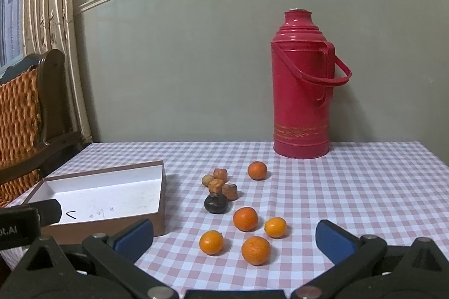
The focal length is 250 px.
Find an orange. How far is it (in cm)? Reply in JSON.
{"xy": [255, 248], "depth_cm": 30.6}
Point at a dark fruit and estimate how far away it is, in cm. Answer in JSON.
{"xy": [216, 203], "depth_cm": 42.8}
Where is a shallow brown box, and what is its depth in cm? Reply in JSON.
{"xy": [105, 201], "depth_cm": 48.0}
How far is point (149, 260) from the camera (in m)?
0.330
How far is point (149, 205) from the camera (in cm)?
46.4
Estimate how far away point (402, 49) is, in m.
0.568
